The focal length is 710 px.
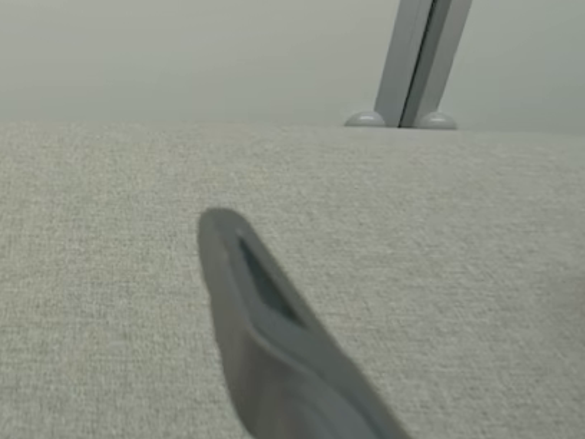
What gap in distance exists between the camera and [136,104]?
679 millimetres

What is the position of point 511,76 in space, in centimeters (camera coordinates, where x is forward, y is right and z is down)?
(74.6, 20.1, -13.7)

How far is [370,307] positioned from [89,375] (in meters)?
0.106

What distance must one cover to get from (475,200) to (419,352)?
121 mm

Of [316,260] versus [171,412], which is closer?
[171,412]

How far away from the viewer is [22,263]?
26.1 centimetres

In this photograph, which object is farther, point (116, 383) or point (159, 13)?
point (159, 13)

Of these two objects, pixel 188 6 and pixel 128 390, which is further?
pixel 188 6

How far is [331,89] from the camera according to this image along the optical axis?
71.2 centimetres

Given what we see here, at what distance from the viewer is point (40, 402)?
208 millimetres

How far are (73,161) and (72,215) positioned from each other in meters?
0.056

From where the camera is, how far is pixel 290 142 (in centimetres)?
39.9

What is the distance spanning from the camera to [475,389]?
0.248 metres

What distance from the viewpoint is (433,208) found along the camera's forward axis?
346 mm

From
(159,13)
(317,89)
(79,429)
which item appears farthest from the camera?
(317,89)

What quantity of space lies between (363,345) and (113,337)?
84 millimetres

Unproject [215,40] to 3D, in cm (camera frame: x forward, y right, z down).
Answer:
(66.0, -7.0, -16.7)

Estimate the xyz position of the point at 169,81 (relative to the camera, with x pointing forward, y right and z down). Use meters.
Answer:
(0.674, -0.116, -0.133)

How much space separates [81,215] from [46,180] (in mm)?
39

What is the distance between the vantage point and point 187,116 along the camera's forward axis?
2.284 ft

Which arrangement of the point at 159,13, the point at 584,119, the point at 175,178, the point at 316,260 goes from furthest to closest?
the point at 584,119 → the point at 159,13 → the point at 175,178 → the point at 316,260

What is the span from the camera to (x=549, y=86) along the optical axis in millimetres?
759
